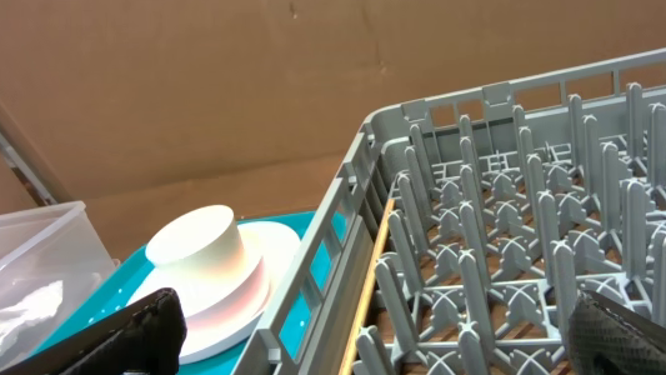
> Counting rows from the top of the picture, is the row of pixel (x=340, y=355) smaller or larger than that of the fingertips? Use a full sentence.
The row number is larger for pixel (x=340, y=355).
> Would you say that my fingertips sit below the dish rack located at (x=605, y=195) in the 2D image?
Yes.
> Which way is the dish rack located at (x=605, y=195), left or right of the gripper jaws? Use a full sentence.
Aligning the TCP with the dish rack requires a shift to the right.
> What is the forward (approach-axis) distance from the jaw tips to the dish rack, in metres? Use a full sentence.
In the pointing direction, the distance still to close between the jaws and the dish rack is 0.212m.
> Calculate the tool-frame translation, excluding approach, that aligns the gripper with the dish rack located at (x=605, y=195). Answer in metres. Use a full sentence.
The alignment correction needed for the dish rack located at (x=605, y=195) in the gripper's frame is 0.183m to the right and 0.087m down.
